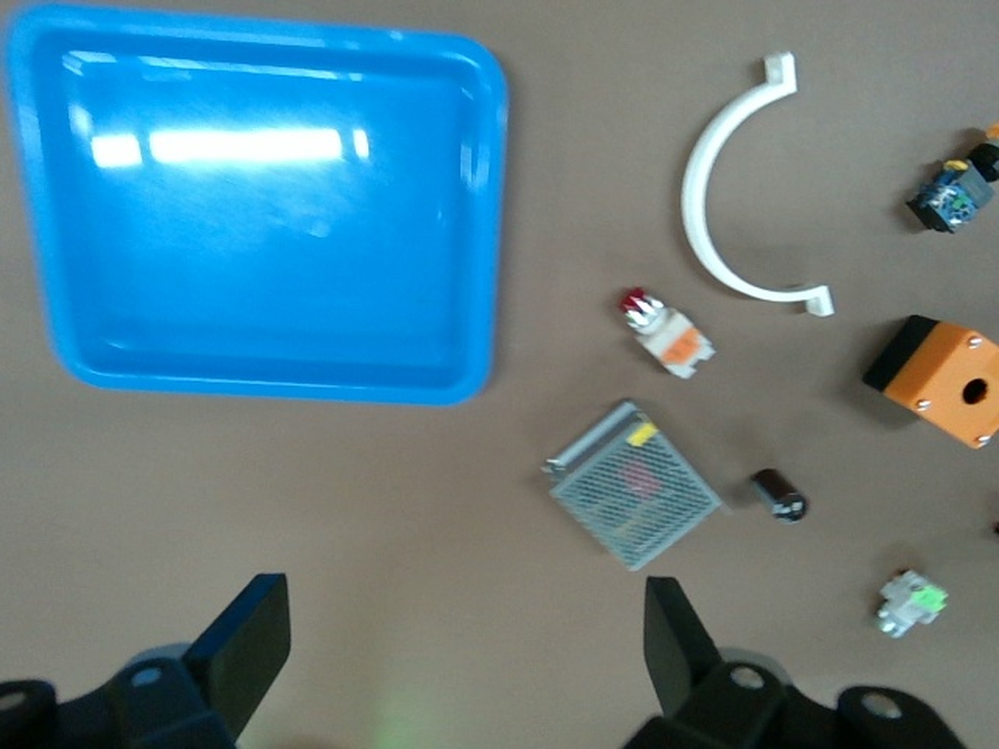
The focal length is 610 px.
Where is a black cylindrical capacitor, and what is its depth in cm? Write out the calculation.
Pixel: (789, 506)
Edges: (756, 473), (800, 517)
Size in the image = √((800 - 756)² + (517 - 473)²) = 62 px
Physical size ≈ 5.2 cm
Depth = focal length · physical size / size in the image = 610 · 5.2 / 62 = 51.2 cm
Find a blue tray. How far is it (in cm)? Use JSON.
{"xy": [266, 195], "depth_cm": 45.6}
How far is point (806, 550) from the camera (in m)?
0.579
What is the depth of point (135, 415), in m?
0.508
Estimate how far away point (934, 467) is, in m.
0.556
